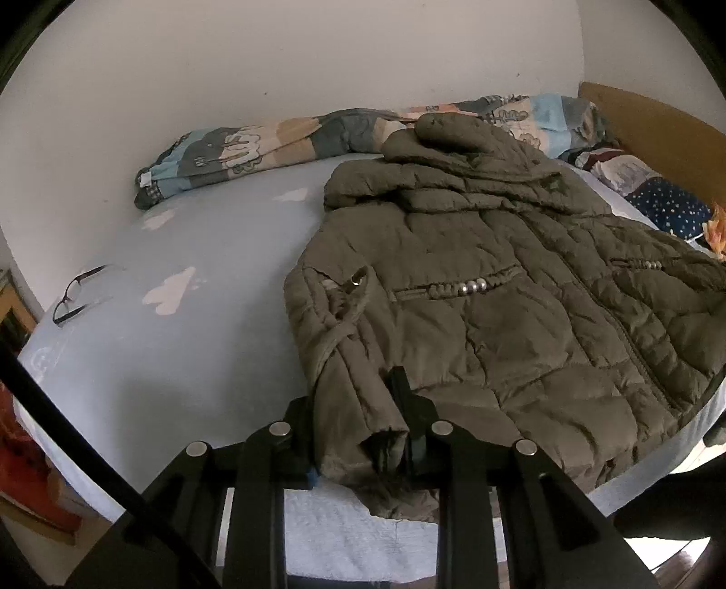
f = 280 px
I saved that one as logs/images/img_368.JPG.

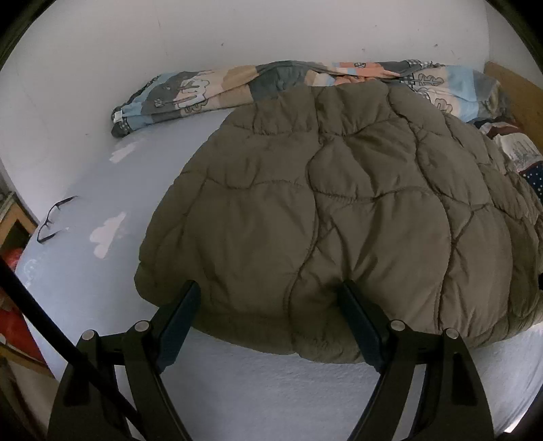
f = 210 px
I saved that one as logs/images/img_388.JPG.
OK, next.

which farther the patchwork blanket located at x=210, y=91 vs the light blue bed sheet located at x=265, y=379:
the patchwork blanket
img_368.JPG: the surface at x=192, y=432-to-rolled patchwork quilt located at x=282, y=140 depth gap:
50.4 centimetres
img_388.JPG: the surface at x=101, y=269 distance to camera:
23.7 centimetres
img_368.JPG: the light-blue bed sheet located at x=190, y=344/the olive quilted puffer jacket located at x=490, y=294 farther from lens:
the light-blue bed sheet
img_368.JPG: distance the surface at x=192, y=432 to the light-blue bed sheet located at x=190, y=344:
10.0 centimetres
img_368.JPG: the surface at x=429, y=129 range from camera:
36.5 centimetres
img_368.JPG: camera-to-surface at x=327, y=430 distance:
8.1 centimetres
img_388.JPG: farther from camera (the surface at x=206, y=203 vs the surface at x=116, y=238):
the surface at x=116, y=238
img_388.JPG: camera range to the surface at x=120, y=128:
63.7 centimetres
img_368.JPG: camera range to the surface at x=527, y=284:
20.8 centimetres
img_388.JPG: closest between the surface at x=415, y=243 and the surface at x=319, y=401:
the surface at x=415, y=243
